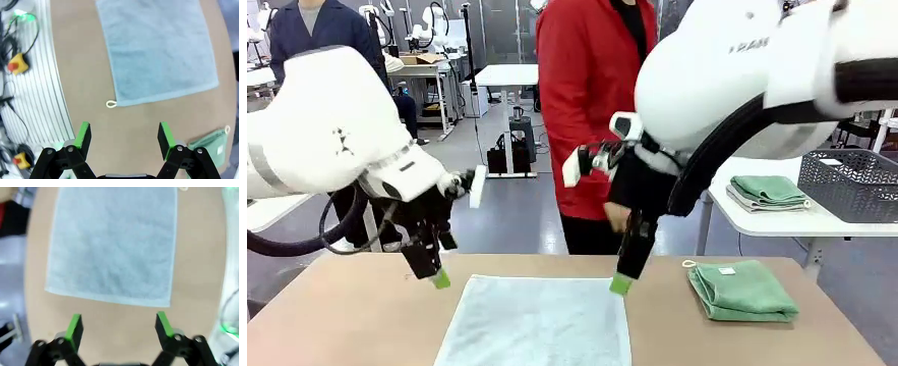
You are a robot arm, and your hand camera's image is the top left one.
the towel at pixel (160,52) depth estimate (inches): 14
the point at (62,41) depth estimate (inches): 14
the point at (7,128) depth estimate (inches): 22
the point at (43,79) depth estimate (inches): 21
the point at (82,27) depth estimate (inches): 14
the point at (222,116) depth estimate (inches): 15
